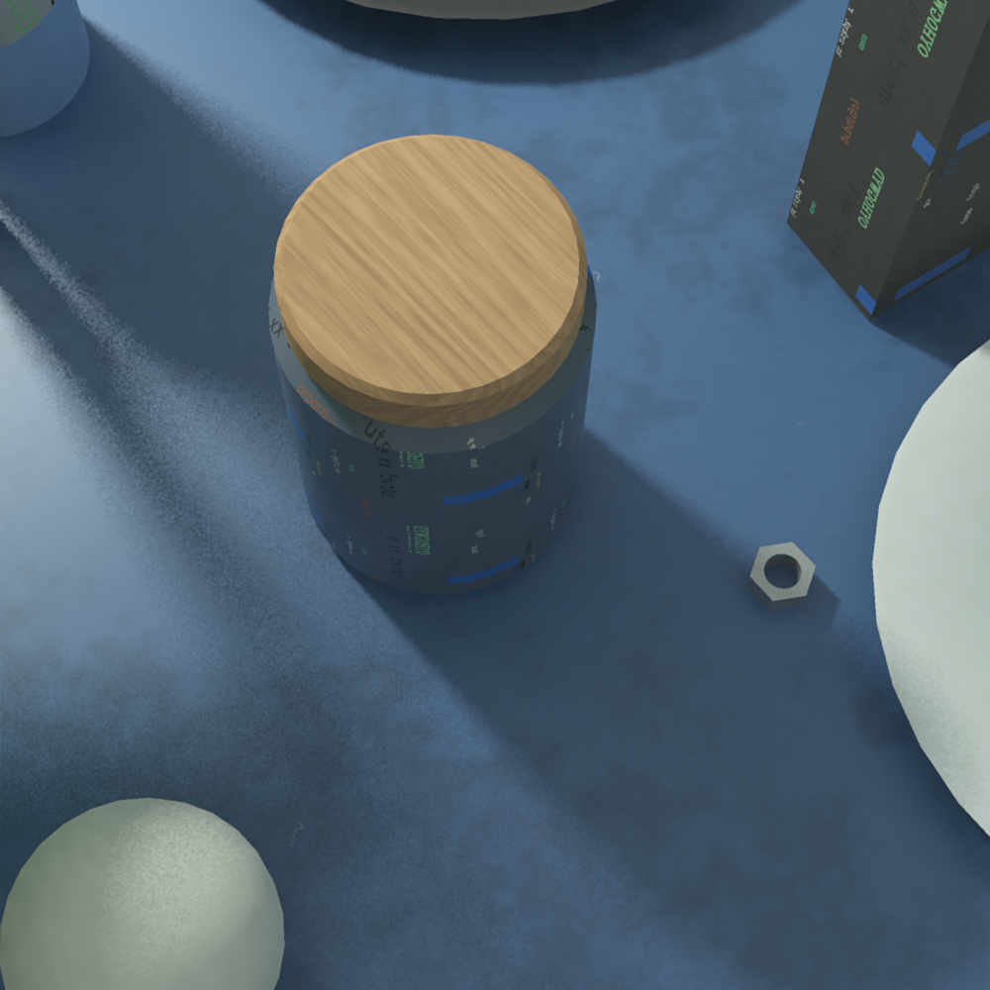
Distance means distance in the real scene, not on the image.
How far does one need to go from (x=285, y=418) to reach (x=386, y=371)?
13.1 cm

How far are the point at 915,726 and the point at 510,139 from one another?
0.723ft

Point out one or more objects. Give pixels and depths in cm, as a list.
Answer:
- nut (788, 560): 51.1 cm

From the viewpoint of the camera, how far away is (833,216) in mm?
531

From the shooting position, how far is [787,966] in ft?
1.544

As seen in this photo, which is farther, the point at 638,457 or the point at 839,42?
the point at 638,457

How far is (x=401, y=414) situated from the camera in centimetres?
41.1

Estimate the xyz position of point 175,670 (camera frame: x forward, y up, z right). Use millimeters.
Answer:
(502, -48, -87)

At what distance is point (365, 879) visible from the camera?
47.9cm

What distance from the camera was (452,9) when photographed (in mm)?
566

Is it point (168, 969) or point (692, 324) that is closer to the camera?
point (168, 969)

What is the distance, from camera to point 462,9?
566 millimetres

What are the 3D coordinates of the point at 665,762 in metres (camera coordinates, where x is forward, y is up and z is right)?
(0.492, -0.072, 0.046)

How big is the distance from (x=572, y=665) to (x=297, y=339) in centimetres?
13.9

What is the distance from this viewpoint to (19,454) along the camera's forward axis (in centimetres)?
52.7

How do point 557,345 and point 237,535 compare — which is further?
point 237,535

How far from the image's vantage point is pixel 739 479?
0.526 metres

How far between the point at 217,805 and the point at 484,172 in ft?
0.597
